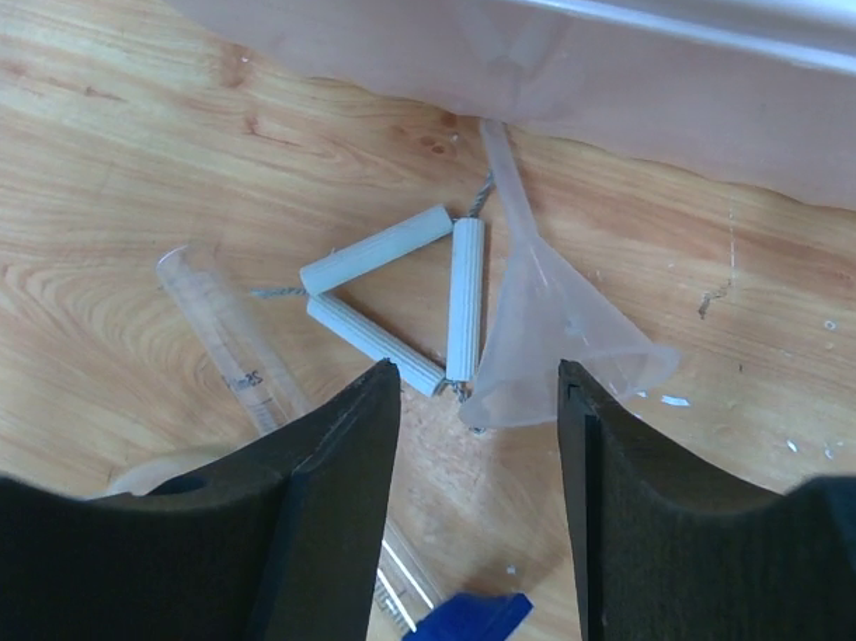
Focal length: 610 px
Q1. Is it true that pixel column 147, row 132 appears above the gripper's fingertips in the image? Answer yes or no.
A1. yes

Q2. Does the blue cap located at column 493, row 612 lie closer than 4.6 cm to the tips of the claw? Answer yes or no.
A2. no

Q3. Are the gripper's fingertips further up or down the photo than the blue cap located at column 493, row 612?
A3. up

